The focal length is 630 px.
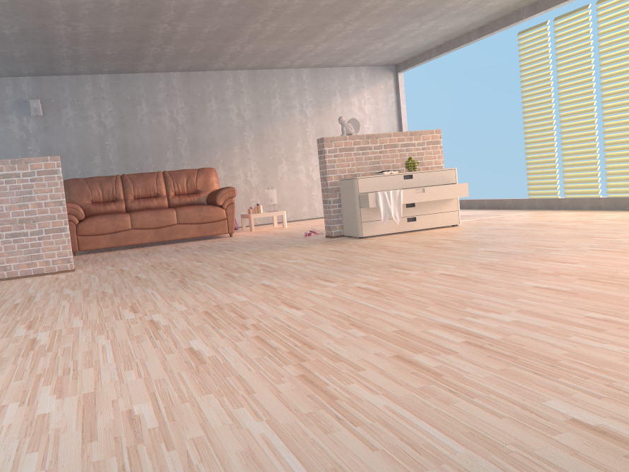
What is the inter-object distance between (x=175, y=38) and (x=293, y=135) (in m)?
3.10

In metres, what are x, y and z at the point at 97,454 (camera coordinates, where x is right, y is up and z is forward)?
(-0.51, -0.52, 1.48)

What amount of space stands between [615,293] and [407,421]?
160 cm

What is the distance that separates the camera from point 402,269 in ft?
12.9

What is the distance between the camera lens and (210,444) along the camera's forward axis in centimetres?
148

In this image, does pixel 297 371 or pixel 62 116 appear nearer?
pixel 297 371

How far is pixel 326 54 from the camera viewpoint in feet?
30.5

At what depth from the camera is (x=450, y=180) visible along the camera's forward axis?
6.52 m

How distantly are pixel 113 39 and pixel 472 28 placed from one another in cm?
468

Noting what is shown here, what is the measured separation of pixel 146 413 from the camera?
173 cm

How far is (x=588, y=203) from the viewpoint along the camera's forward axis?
23.1 feet

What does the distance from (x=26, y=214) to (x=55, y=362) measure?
3.58 metres

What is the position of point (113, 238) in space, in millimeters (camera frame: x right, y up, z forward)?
(-2455, -26, 7638)

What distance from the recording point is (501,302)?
271 centimetres

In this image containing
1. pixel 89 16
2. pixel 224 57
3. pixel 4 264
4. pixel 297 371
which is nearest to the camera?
pixel 297 371

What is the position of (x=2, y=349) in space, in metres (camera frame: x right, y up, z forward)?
(-1.36, -0.50, 2.72)

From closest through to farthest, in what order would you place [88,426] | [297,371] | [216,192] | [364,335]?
[88,426], [297,371], [364,335], [216,192]

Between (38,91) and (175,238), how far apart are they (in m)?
3.15

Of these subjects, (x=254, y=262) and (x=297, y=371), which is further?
(x=254, y=262)

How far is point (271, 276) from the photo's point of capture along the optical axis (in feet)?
13.8

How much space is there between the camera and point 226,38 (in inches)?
304

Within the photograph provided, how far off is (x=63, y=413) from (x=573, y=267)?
8.89 feet

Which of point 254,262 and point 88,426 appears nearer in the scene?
point 88,426
